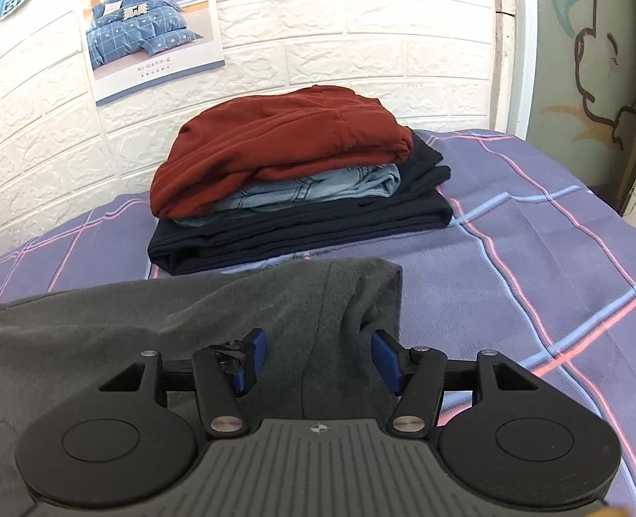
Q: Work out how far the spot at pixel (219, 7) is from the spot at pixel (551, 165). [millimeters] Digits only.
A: 520
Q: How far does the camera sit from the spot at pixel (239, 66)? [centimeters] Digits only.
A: 37.2
